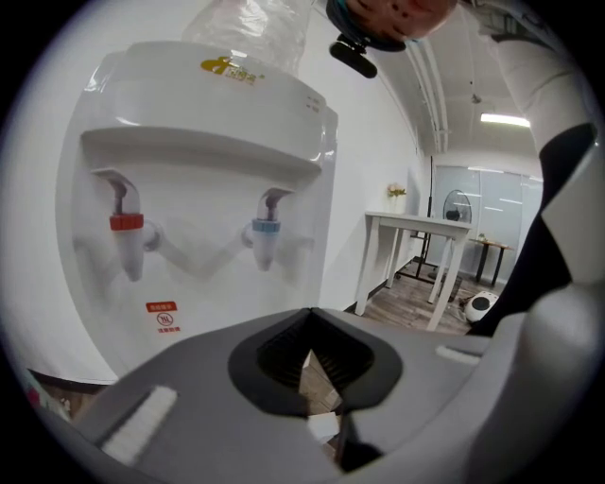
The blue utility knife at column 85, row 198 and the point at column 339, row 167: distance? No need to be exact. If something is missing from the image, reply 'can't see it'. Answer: can't see it
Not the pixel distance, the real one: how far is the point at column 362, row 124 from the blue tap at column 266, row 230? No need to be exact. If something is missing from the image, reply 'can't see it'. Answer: Approximately 38 in
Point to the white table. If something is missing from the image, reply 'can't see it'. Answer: column 416, row 228
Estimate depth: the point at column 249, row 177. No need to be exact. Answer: Approximately 5 in
